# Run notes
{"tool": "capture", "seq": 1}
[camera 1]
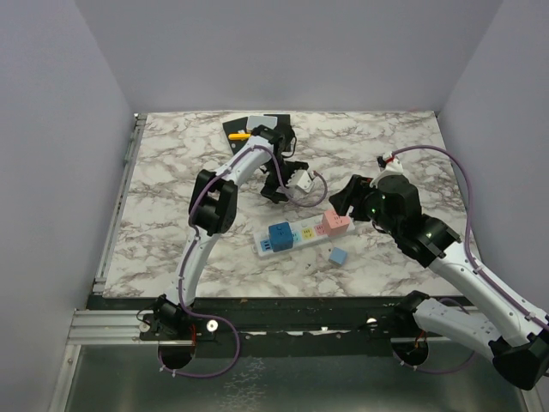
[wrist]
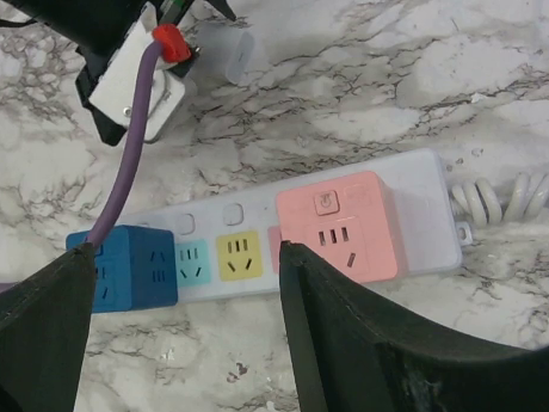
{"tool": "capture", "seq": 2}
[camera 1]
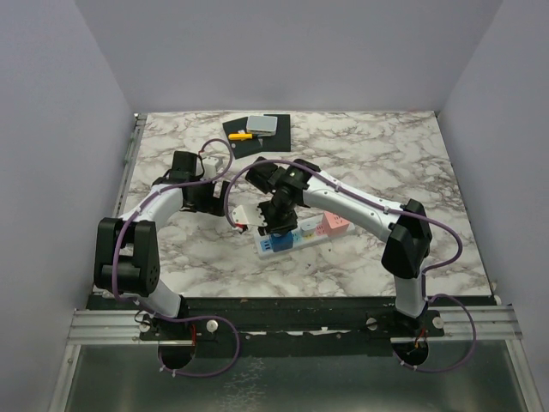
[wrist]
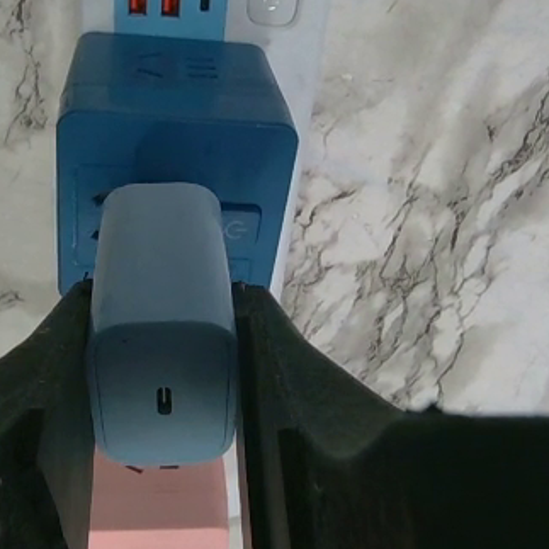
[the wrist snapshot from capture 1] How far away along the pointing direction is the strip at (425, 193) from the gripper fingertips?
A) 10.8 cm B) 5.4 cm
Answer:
A) 10.8 cm
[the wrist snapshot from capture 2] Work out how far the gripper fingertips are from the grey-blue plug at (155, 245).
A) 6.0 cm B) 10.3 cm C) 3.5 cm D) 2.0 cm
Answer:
D) 2.0 cm
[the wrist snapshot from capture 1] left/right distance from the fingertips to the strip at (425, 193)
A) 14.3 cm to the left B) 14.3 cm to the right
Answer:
B) 14.3 cm to the right
